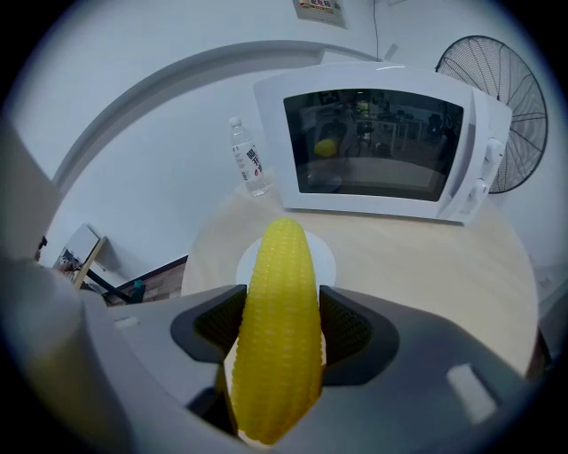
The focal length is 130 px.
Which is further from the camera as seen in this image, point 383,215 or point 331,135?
point 383,215

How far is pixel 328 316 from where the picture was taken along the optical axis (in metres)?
0.07

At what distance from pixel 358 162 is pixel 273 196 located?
25.2 centimetres

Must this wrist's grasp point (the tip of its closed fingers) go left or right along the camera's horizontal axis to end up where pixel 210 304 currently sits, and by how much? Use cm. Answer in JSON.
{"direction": "left", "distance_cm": 2.9}

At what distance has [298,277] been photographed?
0.08 metres

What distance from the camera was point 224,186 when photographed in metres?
1.02

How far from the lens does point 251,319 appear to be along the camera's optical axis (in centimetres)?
6.6

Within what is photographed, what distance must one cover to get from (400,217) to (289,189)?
0.24m

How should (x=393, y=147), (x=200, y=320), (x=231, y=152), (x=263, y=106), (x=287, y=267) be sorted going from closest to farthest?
1. (x=200, y=320)
2. (x=287, y=267)
3. (x=393, y=147)
4. (x=263, y=106)
5. (x=231, y=152)

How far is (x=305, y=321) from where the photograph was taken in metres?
0.07

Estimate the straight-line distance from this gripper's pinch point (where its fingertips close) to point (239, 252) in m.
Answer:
0.17

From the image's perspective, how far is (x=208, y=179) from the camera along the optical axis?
93.5 cm

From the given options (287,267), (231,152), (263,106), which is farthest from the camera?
(231,152)

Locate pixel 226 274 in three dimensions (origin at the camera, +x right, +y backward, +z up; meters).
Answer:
(-0.104, -0.223, -0.093)

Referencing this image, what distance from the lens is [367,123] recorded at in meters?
0.14

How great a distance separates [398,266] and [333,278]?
0.11 metres

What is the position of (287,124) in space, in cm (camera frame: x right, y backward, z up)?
(0.5, -18.5, 15.7)

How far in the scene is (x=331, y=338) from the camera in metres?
0.07

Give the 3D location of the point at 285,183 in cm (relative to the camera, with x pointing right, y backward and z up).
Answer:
(0.2, -26.6, 8.0)

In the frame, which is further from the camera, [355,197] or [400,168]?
[355,197]

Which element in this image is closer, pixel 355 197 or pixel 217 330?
pixel 217 330

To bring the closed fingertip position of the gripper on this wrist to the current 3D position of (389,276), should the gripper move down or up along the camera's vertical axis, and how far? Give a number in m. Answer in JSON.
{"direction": "down", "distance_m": 0.026}

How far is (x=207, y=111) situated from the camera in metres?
0.66

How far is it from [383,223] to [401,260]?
0.09 meters

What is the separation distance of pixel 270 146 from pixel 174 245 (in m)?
1.44

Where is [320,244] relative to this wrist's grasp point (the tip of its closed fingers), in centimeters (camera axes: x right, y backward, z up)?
(6.8, -10.9, 1.8)

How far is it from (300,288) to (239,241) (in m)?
0.23
